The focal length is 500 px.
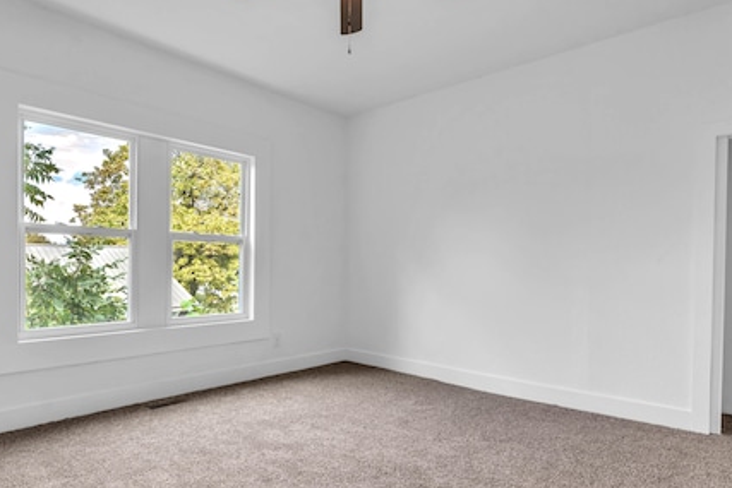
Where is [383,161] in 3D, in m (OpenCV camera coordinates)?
(0.16, -0.83, 5.18)

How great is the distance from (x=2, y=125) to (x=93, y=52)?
2.72 feet

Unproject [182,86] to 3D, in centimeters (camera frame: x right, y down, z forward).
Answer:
(-148, -125, 397)

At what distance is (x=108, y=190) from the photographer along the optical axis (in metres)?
3.60

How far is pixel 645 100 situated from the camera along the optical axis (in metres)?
3.63

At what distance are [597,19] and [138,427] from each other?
4.01m

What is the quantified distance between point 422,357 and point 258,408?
1774 mm

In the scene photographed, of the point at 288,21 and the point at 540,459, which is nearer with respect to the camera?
the point at 540,459

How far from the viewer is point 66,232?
3.32 metres

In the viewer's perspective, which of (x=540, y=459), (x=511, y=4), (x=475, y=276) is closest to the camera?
(x=540, y=459)

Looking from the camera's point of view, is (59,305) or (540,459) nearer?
(540,459)

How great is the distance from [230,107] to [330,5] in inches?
60.2

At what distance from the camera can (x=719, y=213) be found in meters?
3.33

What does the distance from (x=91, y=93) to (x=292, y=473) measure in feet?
9.33

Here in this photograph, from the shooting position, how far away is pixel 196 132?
4041 millimetres

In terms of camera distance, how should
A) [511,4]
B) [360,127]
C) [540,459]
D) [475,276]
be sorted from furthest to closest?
[360,127] → [475,276] → [511,4] → [540,459]

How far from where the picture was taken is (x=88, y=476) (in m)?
2.32

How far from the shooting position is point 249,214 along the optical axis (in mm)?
4584

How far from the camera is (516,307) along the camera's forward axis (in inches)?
163

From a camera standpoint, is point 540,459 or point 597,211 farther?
point 597,211

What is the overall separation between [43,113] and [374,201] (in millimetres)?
3031

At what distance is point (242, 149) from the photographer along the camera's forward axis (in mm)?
4427

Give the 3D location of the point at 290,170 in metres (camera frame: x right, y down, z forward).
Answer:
(-0.75, -0.71, 4.90)
